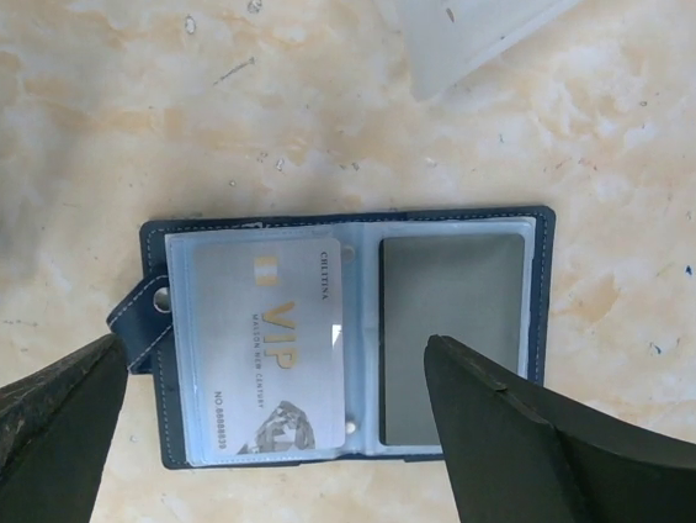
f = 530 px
Prompt: If the gripper moved straight forward, would it pass the card holder near x=312, y=297 at a distance of more than 15 millimeters?
Response: yes

Prompt: Work out the camera-relative left/right, up/down and forward/back move that takes the card holder near x=312, y=297 to the spot where the VIP credit card near x=267, y=290 is.
Response: left by 16 millimeters, up by 3 millimeters, back by 1 millimeter

